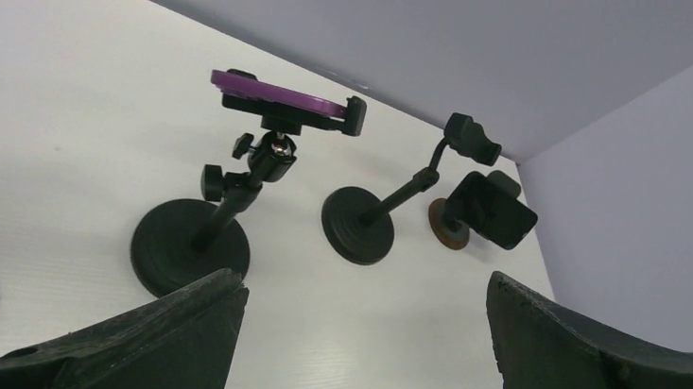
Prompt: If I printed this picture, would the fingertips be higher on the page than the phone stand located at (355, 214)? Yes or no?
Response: no

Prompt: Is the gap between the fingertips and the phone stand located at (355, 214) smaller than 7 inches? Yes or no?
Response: no

